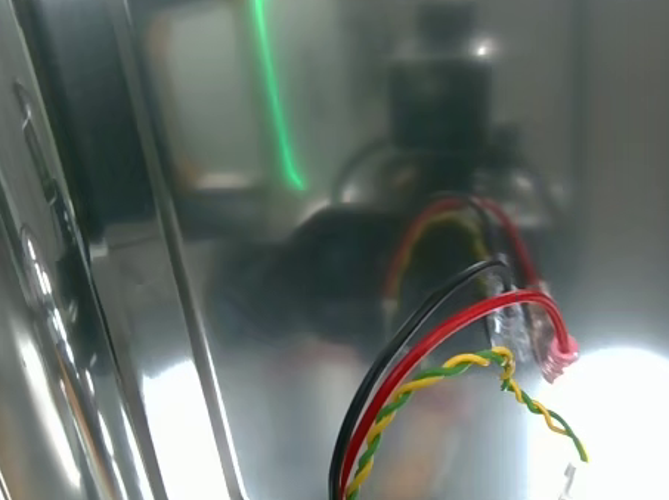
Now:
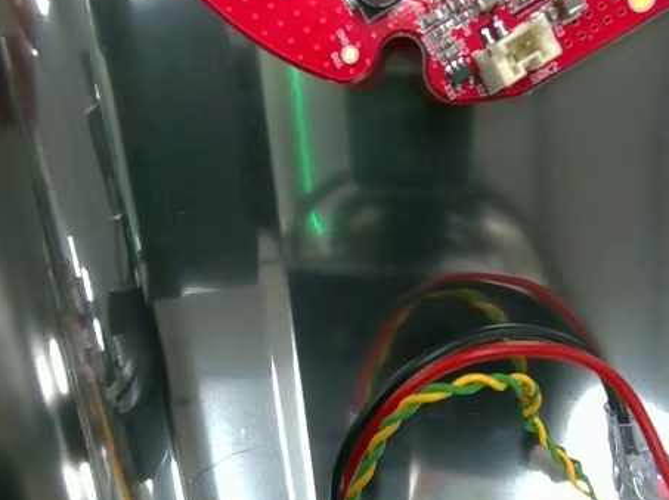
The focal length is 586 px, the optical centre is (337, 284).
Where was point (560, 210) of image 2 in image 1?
[353, 62]
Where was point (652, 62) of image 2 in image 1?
out of view
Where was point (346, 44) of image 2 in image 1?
out of view
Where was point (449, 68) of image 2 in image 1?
out of view
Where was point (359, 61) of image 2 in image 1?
out of view
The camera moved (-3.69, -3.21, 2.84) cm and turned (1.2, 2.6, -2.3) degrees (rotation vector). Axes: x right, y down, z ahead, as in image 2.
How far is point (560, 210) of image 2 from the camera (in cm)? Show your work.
Same point in image 1: (353, 62)
Lens distortion: small
Corrected for the turn = (353, 62) rotated by (-1.2, -2.6, 2.3) degrees = (335, 76)
Parallax in x = 335 - 560 = -225 px
Pixels from centre = 335 - 337 = -2 px
Depth = (focal length × move right - pixels from centre × move ahead) / parallax = (586 × (-3.69) - (-2) × 2.84) / (-225) = (-2162.34 - (-5.68)) / (-225) = -2156.66 / (-225) = 9.6 cm
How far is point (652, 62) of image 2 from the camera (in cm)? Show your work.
Same point in image 1: out of view, so can't triangulate
Depth ≈ 8.7 cm
